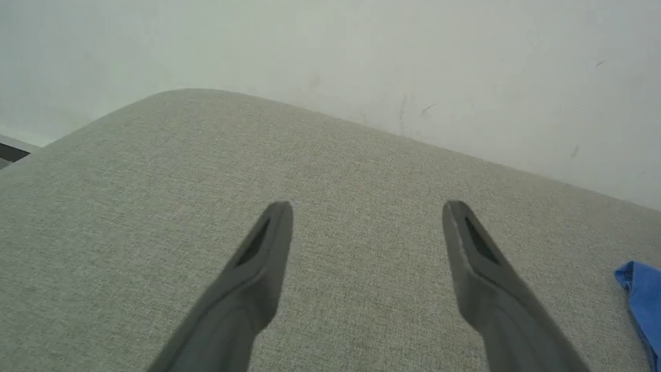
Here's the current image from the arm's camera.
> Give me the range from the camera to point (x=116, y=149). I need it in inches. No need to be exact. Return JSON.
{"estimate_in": 14}
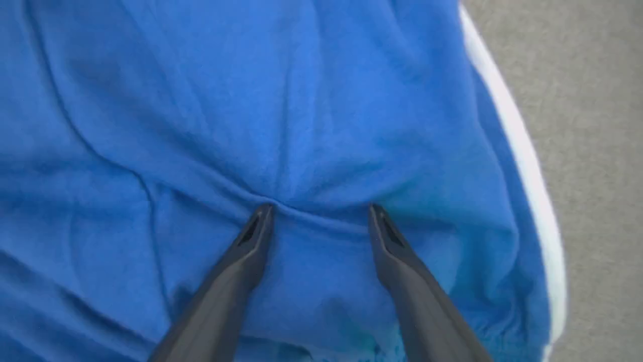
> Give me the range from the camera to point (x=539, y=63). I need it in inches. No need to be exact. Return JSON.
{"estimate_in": 5}
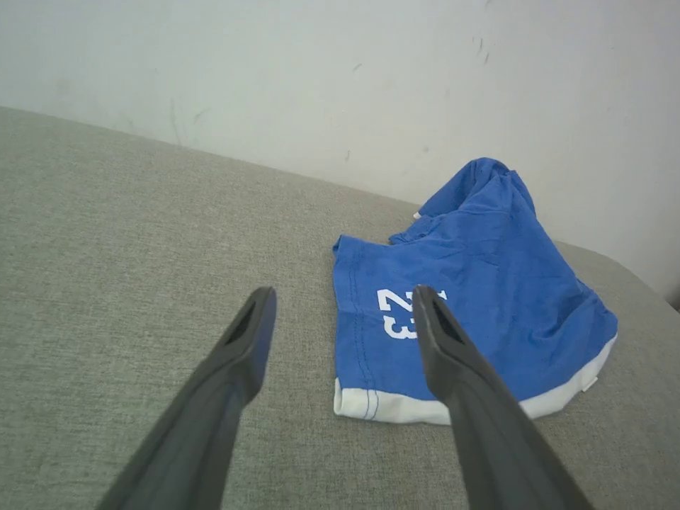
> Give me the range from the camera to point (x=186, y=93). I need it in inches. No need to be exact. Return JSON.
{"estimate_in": 19}
